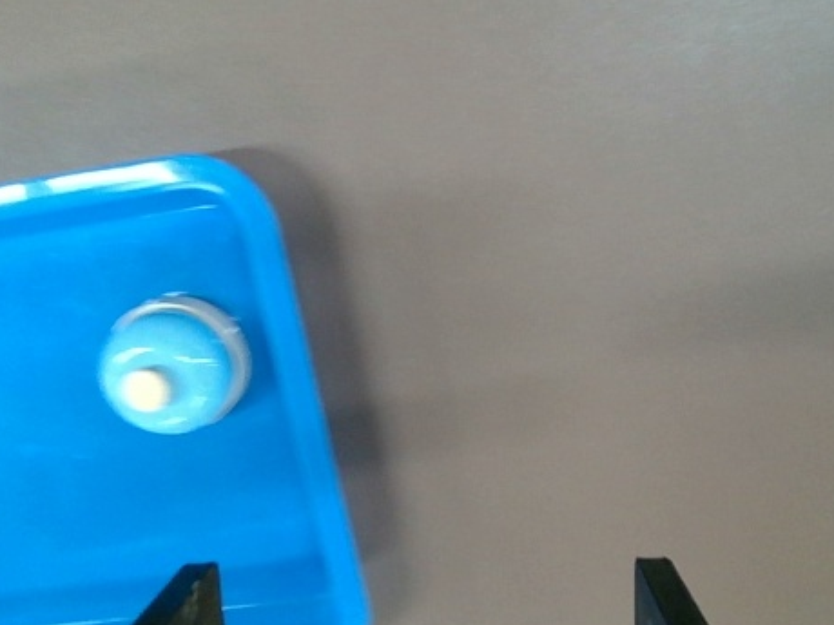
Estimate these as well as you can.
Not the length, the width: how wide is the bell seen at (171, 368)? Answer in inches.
About 2.5 inches.

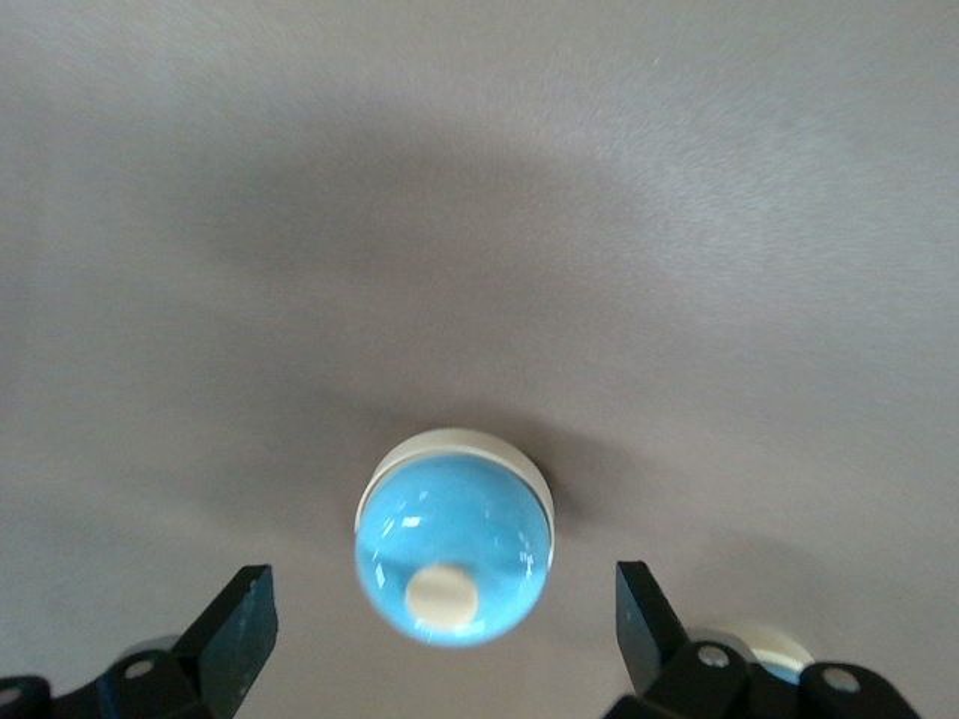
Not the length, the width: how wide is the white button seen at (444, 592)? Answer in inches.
About 0.7 inches.

